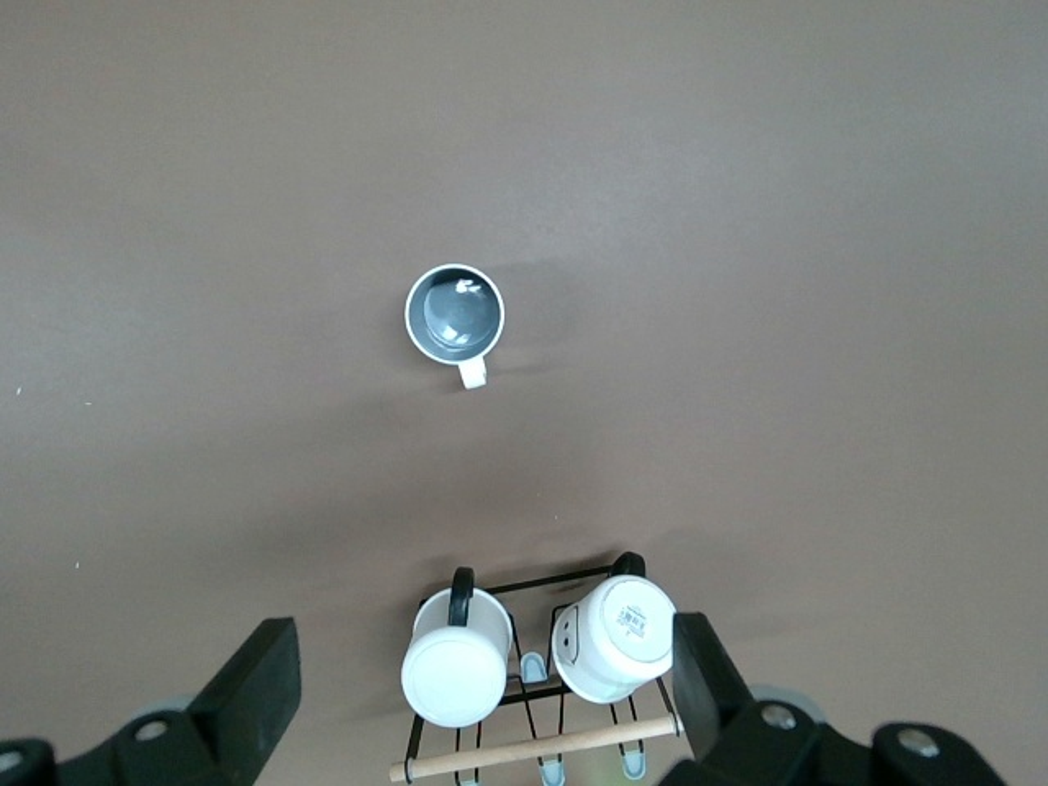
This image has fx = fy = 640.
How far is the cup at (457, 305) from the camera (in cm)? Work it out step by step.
Physical size ≈ 8.9 cm
Opposite edges: (439, 361), (470, 267)
Size in the image = √((470 - 439)² + (361 - 267)²) = 99 px
Distance from the camera = focal length × physical size / size in the image = 640 × 8.9 / 99 = 57.5 cm
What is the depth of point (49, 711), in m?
0.676
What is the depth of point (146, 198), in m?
0.590
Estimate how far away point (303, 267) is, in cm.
60.6
